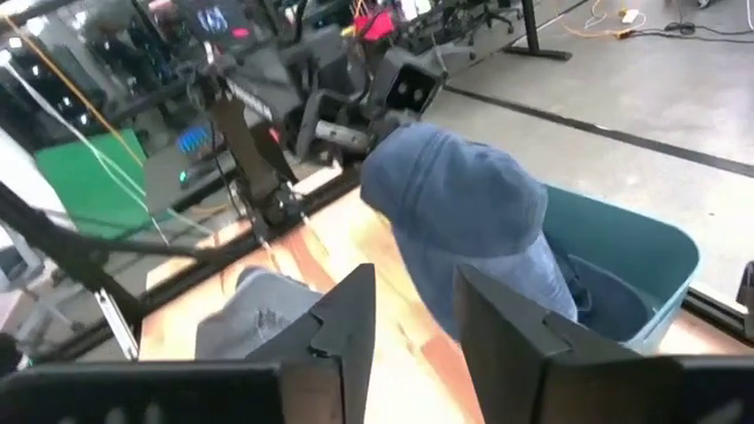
- Which way, and how far, should the hand shift sideways to be centered on the teal bin near column 636, row 252 in inches?
- Right: 11.4 inches.
- How far does the camera sit from the teal bin near column 636, row 252 in inches?
- 17.7 inches.
